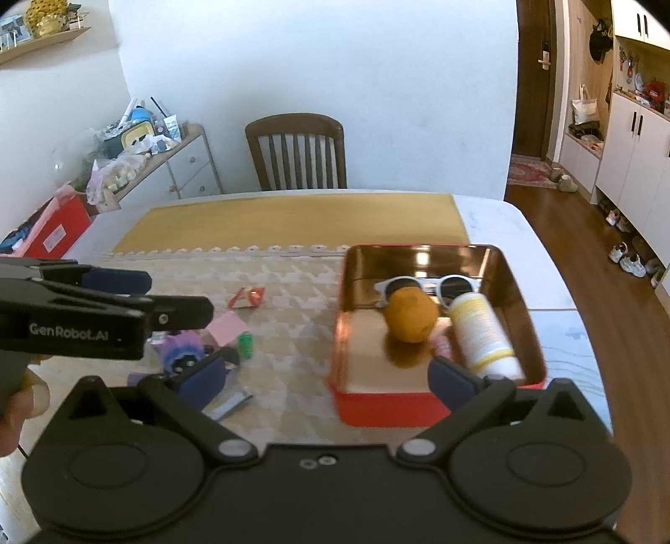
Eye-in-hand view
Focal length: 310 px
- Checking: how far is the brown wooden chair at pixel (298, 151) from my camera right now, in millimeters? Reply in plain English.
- About 1142 millimeters.
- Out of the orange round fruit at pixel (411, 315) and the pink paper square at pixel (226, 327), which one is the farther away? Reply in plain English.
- It would be the pink paper square.
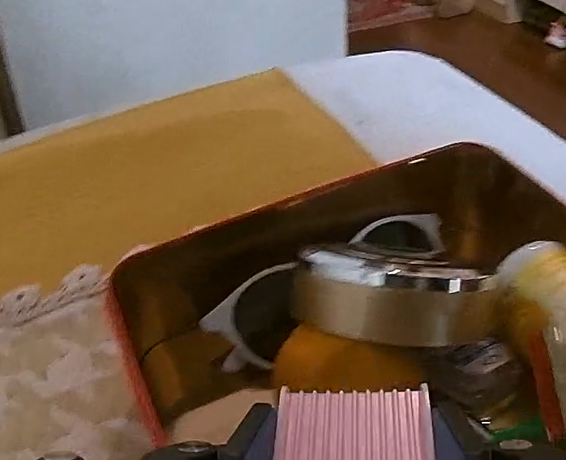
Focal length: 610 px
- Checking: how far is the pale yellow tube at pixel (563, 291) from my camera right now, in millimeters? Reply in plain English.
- About 210 millimeters.
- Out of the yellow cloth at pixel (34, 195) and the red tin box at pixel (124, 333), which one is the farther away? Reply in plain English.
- It would be the yellow cloth.
